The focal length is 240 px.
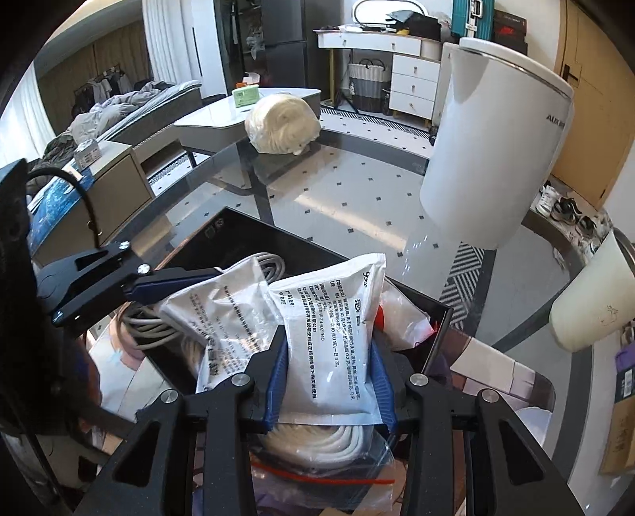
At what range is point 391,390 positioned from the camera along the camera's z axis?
0.242 ft

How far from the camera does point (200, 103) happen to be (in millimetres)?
1305

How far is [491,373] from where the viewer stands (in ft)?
0.54

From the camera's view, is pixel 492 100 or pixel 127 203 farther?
pixel 127 203

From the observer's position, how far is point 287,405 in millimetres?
95

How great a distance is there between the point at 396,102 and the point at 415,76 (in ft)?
0.95

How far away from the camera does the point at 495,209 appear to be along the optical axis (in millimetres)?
207

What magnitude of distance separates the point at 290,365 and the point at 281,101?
38.4cm

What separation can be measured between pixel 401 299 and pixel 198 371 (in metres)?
0.12

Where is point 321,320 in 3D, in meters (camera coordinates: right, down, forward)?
(-0.004, 0.021, 0.113)

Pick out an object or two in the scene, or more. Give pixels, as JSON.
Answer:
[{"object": "clear zip bag", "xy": [318, 472]}]

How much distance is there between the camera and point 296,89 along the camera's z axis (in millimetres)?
1013

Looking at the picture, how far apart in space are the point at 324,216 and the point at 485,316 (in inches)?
8.01

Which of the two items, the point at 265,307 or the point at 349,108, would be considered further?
the point at 349,108

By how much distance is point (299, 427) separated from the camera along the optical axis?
88 millimetres

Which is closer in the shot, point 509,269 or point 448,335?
point 448,335

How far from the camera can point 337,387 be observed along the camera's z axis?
9.7 centimetres

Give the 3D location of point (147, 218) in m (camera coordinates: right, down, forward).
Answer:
(-0.278, -0.086, 0.290)
